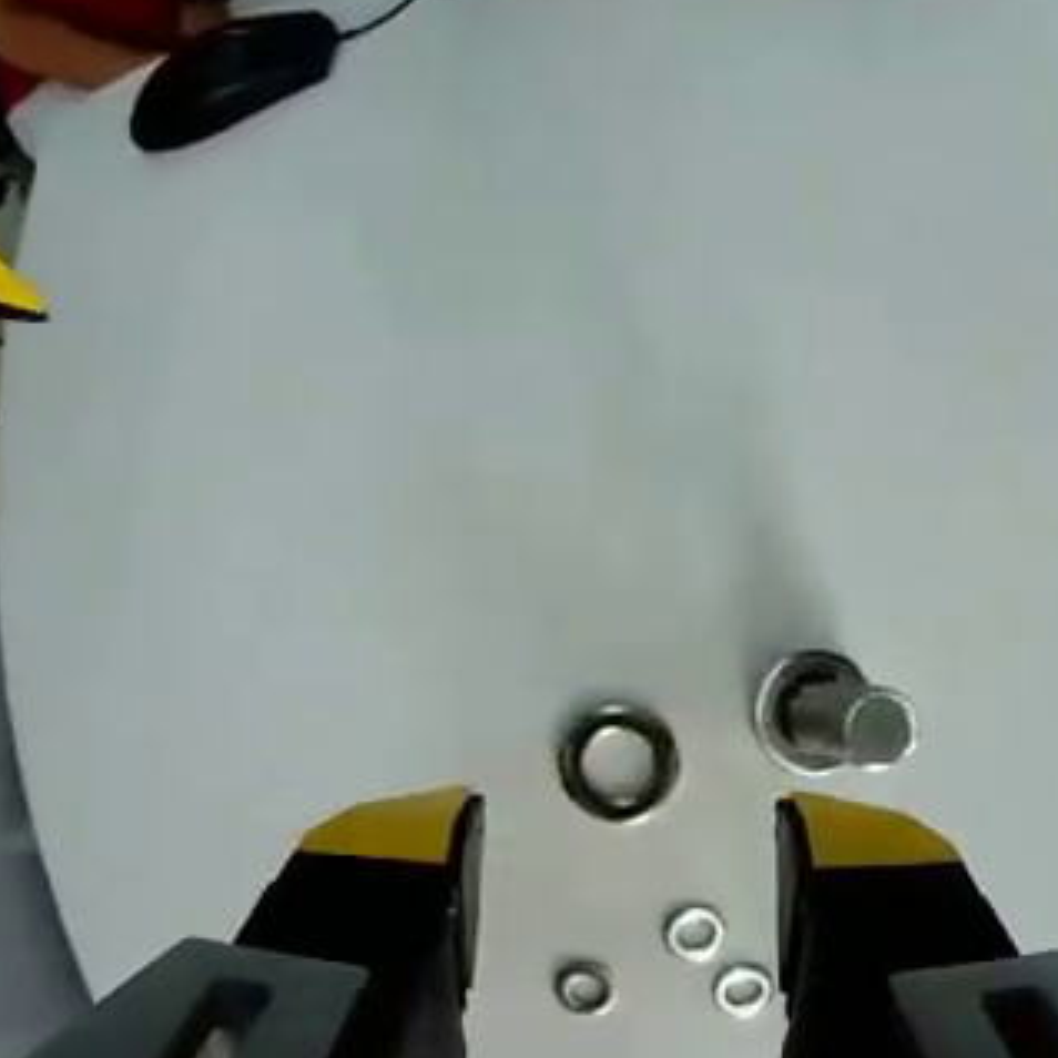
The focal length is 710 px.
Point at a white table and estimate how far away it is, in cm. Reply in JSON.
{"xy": [903, 251], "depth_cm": 23.8}
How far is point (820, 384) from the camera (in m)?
0.23
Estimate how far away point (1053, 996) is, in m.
0.05
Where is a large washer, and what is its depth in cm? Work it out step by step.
Position in the image: (623, 756)
Endpoints: (560, 761), (677, 761)
Apparent span = 677 - 560 = 117 px
Real span ≈ 3.5 cm
Depth = focal length × real span / apparent span = 710 × 3.5 / 117 = 21.2 cm
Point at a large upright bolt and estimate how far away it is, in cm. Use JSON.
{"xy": [836, 713], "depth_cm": 14.7}
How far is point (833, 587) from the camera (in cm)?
21.1
